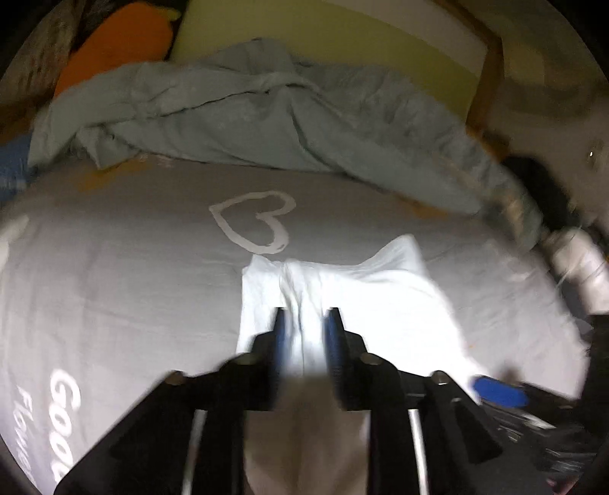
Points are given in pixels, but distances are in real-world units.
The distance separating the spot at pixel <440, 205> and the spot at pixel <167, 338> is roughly 52 cm.
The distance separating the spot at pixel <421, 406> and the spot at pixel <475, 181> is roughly 65 cm.
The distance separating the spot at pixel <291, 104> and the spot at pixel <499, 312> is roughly 50 cm.
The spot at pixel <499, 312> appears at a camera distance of 24 cm.
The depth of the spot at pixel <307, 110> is 39 cm.
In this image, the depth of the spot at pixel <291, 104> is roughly 39 cm.
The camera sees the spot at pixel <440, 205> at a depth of 44 cm.
